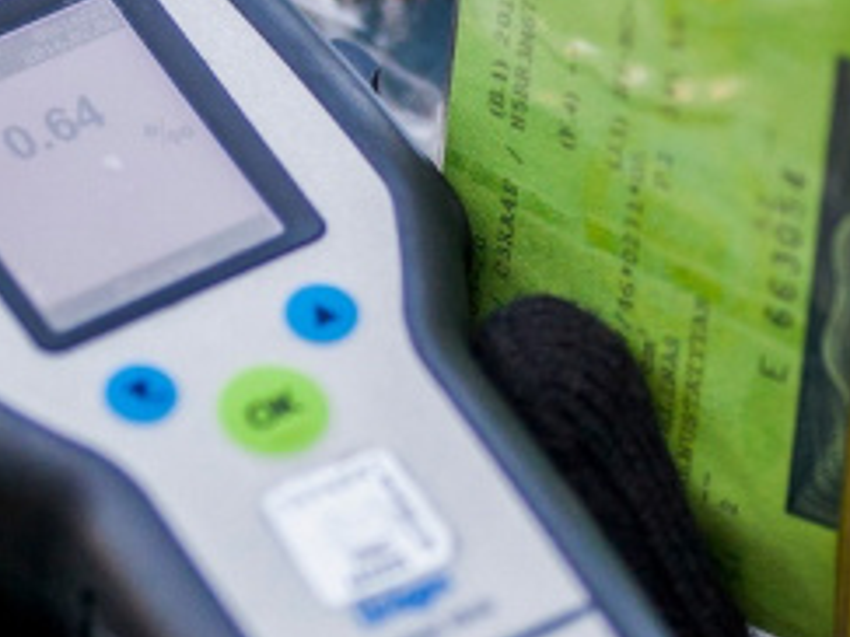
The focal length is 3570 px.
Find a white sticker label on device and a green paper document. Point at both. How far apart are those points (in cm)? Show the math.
White sticker label on device: pixel (362, 533), depth ≈ 45.6 cm
Green paper document: pixel (697, 145), depth ≈ 46.2 cm
Offset across the image ≈ 6.6 cm
Depth offset = 46.2 - 45.6 = 0.6 cm
Straight-line distance = √(offset across the image² + depth offset²) = √(6.6² + 0.6²) = 6.6 cm
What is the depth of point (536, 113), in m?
0.481
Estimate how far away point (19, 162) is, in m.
0.497
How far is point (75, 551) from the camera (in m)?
0.467
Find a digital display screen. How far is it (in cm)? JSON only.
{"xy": [89, 162], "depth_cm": 50.0}
